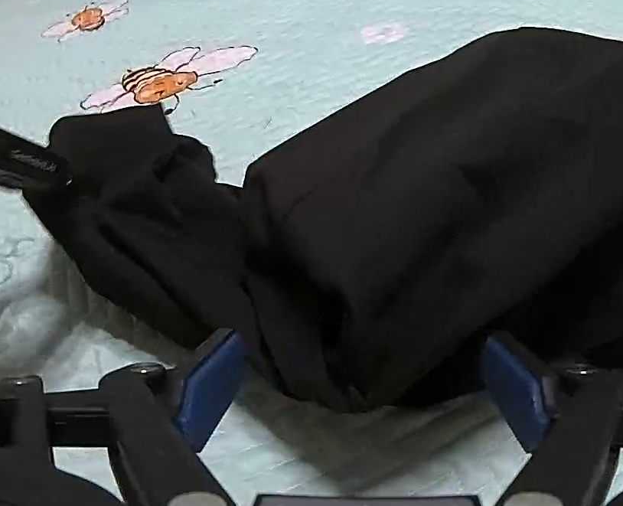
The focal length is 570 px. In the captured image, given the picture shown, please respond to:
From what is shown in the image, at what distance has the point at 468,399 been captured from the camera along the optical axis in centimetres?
25.2

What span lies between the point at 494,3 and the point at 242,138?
32.2 cm

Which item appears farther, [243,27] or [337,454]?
[243,27]

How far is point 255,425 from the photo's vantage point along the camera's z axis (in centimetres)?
27.6

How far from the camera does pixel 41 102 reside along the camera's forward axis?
1.917ft

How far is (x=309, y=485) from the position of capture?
24.6cm

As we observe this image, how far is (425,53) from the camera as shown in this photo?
0.499m

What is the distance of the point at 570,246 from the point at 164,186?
0.221m

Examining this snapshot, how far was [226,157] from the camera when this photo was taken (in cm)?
43.7

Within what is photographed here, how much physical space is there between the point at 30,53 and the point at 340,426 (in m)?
0.700

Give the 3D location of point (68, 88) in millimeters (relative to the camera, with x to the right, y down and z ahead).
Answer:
(-281, -181, 594)

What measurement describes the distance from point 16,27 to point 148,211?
0.727 meters

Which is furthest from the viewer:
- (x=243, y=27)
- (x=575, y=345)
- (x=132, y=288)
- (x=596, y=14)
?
(x=243, y=27)

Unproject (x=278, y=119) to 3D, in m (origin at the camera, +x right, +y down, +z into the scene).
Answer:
(-0.028, -0.109, 0.463)

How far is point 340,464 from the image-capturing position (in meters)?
0.248

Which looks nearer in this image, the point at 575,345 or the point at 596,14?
the point at 575,345

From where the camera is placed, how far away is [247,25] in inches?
23.89

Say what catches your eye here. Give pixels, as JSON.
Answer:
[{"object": "black garment", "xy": [490, 197]}]
